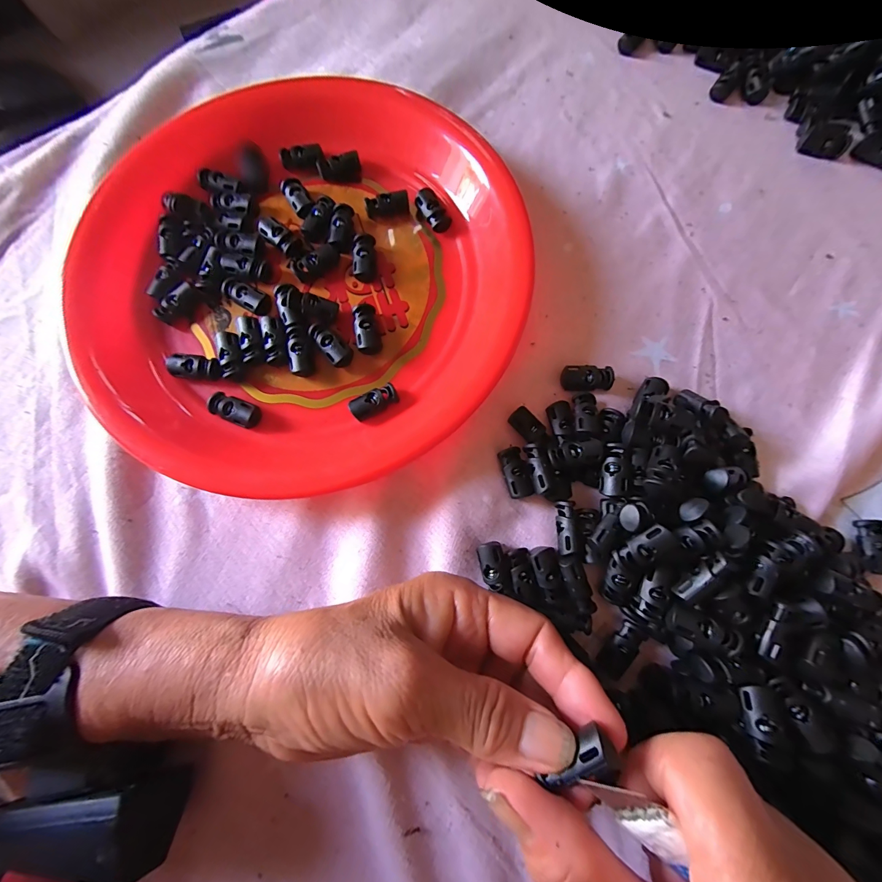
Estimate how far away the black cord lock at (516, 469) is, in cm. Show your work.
Opposite edges: (508, 447), (525, 498)
Physical size ≈ 2.9 cm
Size in the image = √((525 − 508)² + (498 − 447)²) = 54 px
Focal length ≈ 370 px
Distance = focal length × physical size ÷ size in the image = 370 × 2.9 ÷ 54 = 19.9 cm
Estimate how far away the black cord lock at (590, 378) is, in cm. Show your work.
Opposite edges: (559, 379), (615, 377)
Physical size ≈ 3.2 cm
Size in the image = √((615 − 559)² + (379 − 377)²) = 56 px
Distance = focal length × physical size ÷ size in the image = 370 × 3.2 ÷ 56 = 21.1 cm
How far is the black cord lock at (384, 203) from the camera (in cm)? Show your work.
Opposite edges: (365, 209), (409, 202)
Physical size ≈ 2.8 cm
Size in the image = √((409 − 365)² + (209 − 202)²) = 45 px
Distance = focal length × physical size ÷ size in the image = 370 × 2.8 ÷ 45 = 23.0 cm
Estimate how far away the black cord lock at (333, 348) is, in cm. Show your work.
Opposite edges: (312, 324), (348, 364)
Physical size ≈ 3.2 cm
Size in the image = √((348 − 312)² + (364 − 324)²) = 54 px
Distance = focal length × physical size ÷ size in the image = 370 × 3.2 ÷ 54 = 21.9 cm
